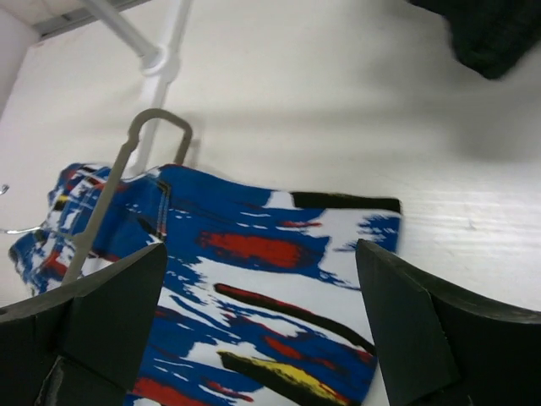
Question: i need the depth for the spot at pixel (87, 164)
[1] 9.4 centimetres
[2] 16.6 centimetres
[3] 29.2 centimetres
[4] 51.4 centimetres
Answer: 4

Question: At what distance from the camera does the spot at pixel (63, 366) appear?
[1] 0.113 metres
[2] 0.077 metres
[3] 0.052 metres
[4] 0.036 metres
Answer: 2

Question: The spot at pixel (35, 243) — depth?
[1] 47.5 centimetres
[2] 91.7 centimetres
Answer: 1

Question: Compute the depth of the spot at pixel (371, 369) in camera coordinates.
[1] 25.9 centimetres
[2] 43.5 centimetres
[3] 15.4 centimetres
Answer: 1

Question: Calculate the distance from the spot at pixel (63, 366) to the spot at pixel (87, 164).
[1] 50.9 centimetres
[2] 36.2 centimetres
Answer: 1

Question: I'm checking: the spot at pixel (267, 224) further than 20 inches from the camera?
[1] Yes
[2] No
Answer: 2

